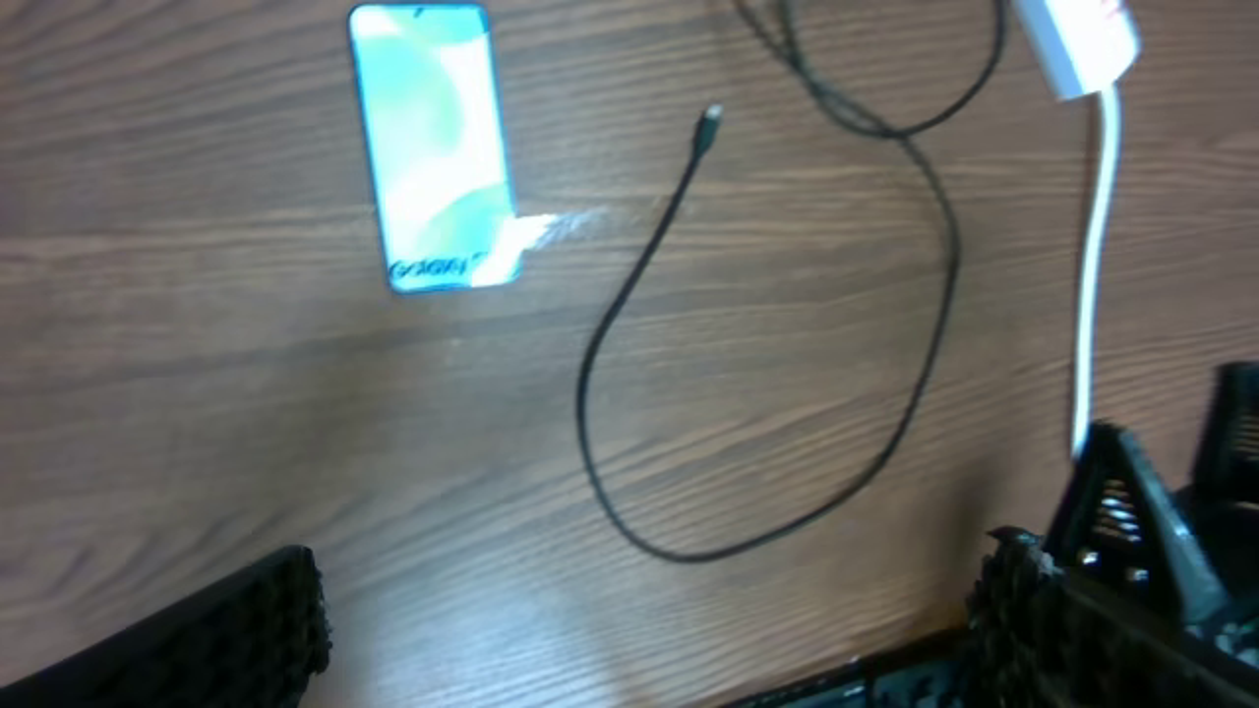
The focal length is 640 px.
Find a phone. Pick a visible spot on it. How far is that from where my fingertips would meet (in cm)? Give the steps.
Where the fingertips would meet: pixel (624, 581), depth: about 9.5 cm
Phone: pixel (421, 42), depth: about 34.9 cm
Ahead = object depth - fingertip depth = 34.9 - 9.5 = 25.4 cm
Right of the fingertips: about -11.4 cm
Down from the fingertips: about -20.6 cm
Straight-line distance = sqrt(ahead^2 + right^2 + down^2) = sqrt(25.4^2 + (-11.4)^2 + (-20.6)^2) = 34.6 cm
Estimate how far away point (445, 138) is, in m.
0.358
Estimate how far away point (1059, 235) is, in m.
0.503
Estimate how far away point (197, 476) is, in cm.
34.8
